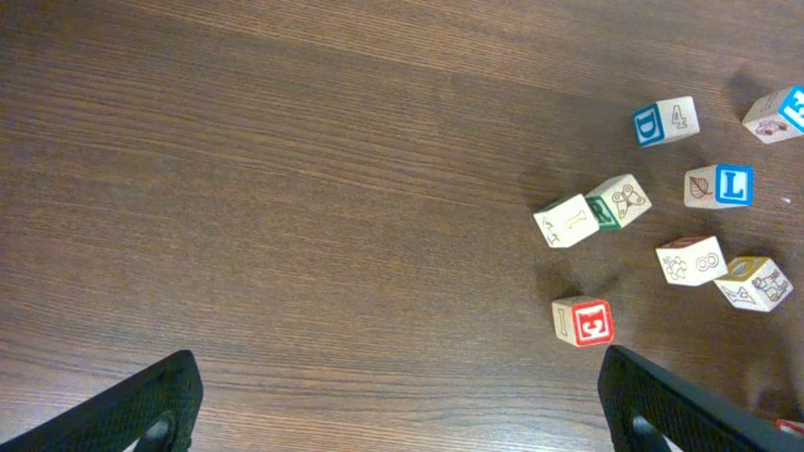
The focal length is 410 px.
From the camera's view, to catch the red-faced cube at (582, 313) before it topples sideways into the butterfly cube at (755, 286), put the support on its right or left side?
right
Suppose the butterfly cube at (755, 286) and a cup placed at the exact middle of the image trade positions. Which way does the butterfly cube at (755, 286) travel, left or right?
left
